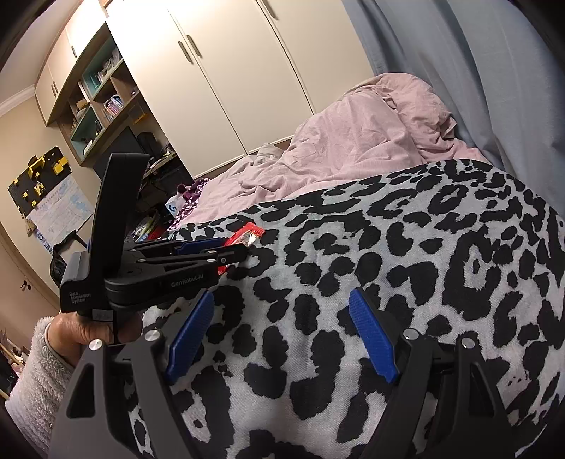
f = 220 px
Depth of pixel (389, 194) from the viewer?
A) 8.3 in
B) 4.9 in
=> A
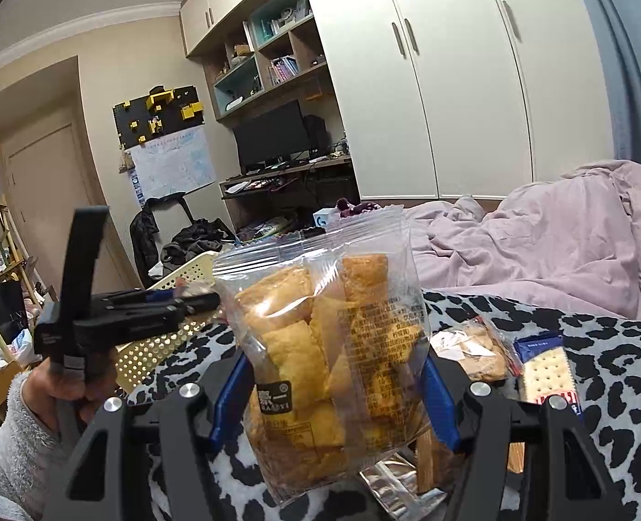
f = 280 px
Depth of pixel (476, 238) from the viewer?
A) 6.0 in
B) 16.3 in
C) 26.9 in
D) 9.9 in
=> C
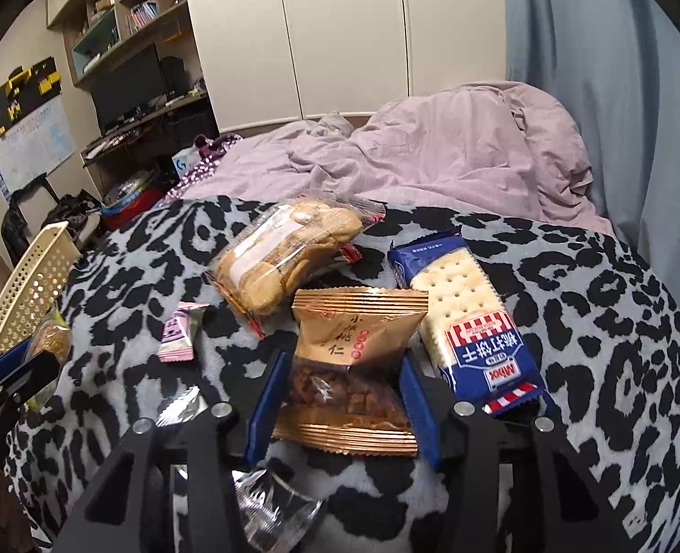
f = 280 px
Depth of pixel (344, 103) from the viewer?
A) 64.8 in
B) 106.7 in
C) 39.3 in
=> C
